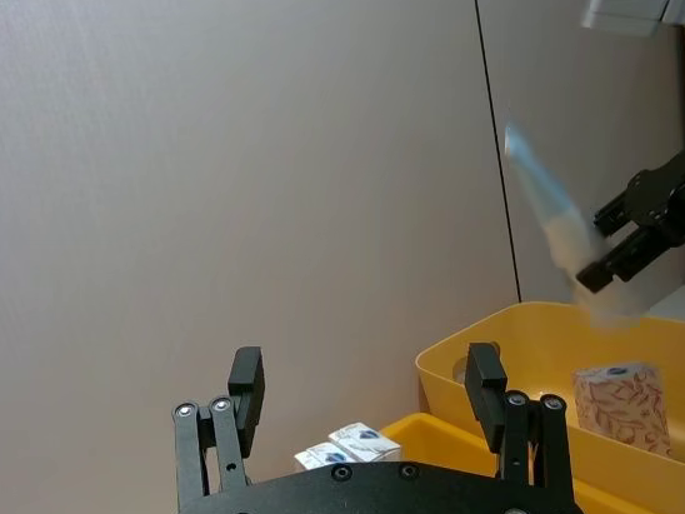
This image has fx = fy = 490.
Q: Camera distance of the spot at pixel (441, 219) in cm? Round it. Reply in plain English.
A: 52 cm, roughly.
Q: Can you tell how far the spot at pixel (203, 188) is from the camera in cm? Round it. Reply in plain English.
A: 39 cm, roughly.
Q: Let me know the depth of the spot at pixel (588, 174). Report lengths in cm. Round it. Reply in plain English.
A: I'd say 66 cm.
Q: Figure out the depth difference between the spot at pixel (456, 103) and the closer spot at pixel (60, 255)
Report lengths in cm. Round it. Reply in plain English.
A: That's about 19 cm.
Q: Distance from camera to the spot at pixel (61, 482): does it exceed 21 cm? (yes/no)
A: Yes.
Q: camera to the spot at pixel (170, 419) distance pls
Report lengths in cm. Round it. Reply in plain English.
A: Looks like 38 cm.
